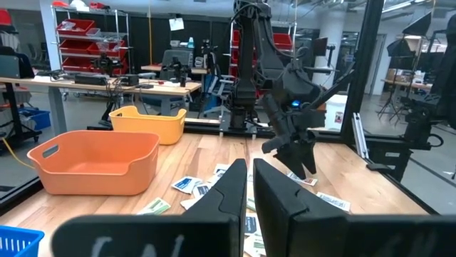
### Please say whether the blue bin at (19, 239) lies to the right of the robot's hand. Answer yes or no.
No.

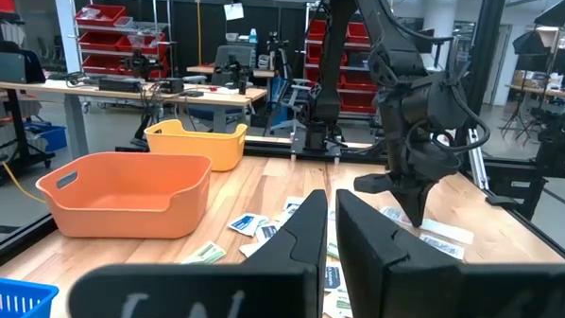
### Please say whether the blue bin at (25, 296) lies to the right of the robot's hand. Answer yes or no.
No.

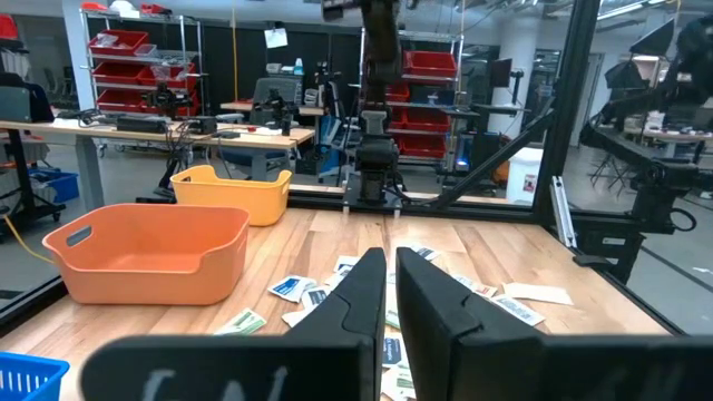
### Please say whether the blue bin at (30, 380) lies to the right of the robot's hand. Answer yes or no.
No.

